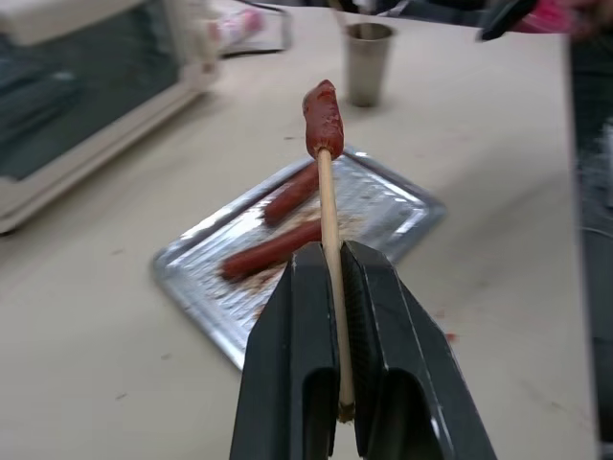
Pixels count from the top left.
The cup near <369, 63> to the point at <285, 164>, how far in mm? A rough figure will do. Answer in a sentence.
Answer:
I get 167 millimetres.
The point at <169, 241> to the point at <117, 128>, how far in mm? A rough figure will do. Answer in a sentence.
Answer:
I get 134 millimetres.
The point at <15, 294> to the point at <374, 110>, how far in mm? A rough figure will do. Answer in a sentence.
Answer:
I get 413 millimetres.
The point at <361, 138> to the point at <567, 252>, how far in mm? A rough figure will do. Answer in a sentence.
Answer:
I get 230 millimetres.
